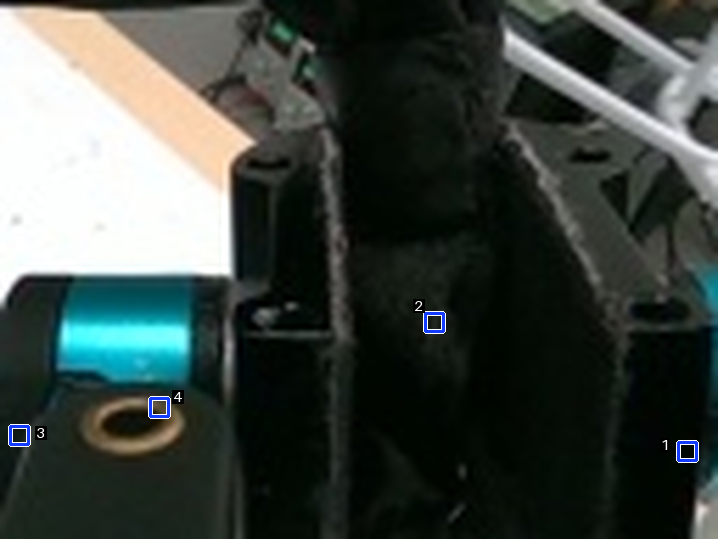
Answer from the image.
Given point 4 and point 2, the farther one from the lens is point 2.
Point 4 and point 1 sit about 4 cm from each other.
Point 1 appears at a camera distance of 8 cm.
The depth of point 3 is 8 cm.
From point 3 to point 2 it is 3 cm.
